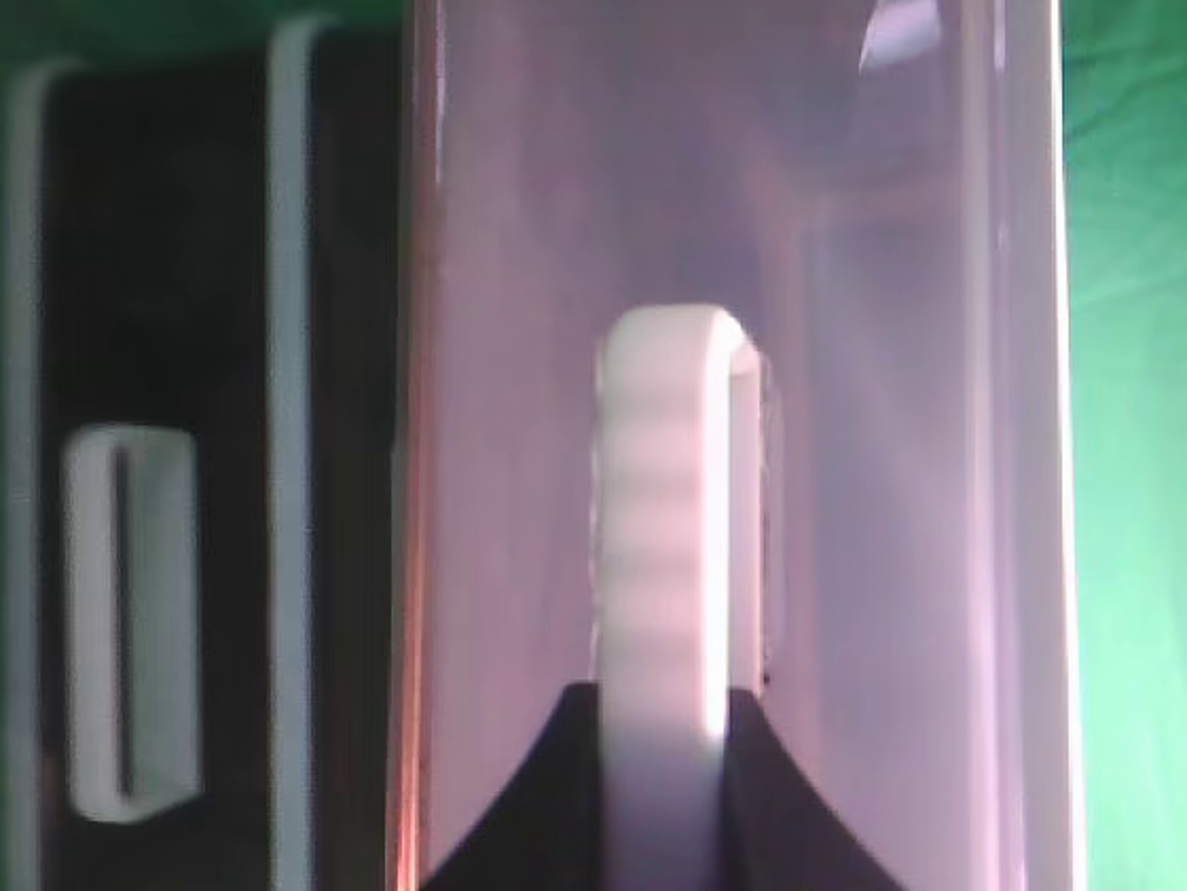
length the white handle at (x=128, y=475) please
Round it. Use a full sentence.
The real-world length of the white handle at (x=128, y=475) comes to approximately 4 inches.
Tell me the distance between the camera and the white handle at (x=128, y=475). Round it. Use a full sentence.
The white handle at (x=128, y=475) lies at roughly 12 inches from the camera.
